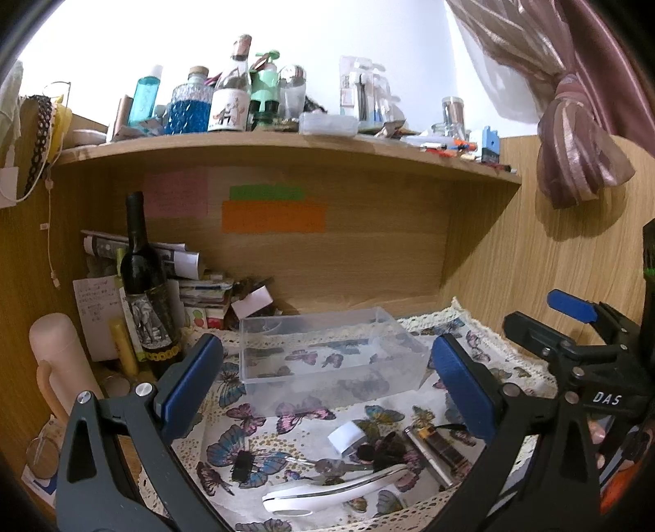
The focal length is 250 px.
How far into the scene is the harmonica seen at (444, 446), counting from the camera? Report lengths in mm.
221
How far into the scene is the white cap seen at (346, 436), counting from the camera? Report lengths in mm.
229
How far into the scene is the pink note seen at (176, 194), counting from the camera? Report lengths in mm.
415
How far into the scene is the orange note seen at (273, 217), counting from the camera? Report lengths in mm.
480
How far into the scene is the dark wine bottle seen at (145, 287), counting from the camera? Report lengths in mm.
270
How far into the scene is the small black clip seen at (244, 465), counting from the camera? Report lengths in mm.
199
